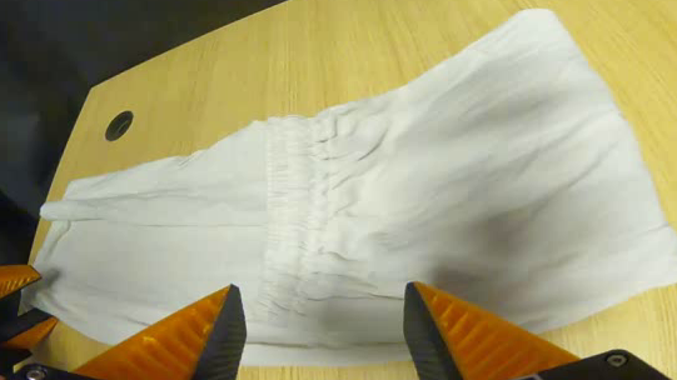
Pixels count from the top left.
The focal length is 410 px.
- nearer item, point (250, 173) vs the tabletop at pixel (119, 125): point (250, 173)
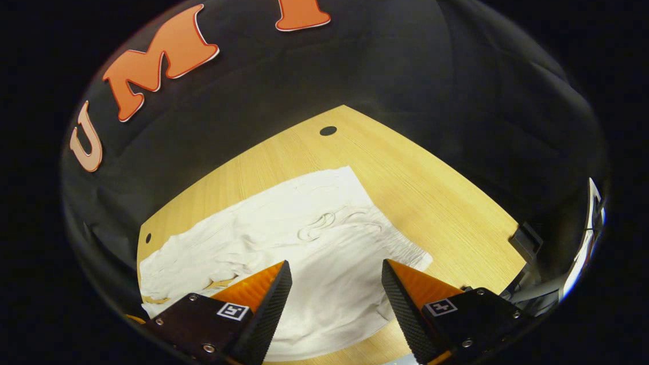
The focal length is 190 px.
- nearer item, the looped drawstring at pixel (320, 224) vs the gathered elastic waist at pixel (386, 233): gathered elastic waist
